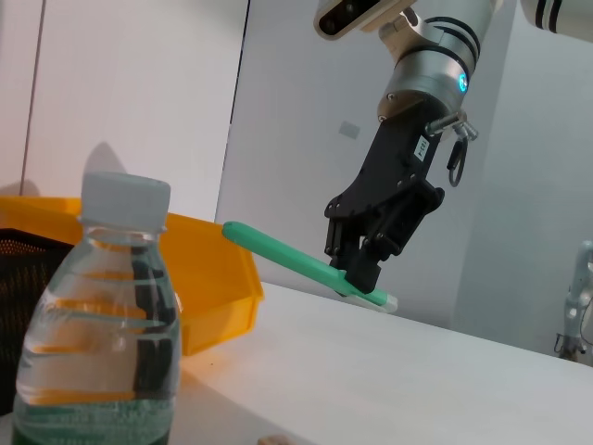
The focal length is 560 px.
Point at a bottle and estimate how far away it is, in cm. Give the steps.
Location: (97, 379)
Endpoints: (37, 307), (177, 316)
Size in the image = √((177 − 37)² + (316 − 307)²) = 140 px
True size ≈ 5.1 cm
Depth = focal length × true size / size in the image = 560 × 5.1 / 140 = 20.4 cm
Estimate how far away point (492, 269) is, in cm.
244.4
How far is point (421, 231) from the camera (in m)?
0.843
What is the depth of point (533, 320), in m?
2.419
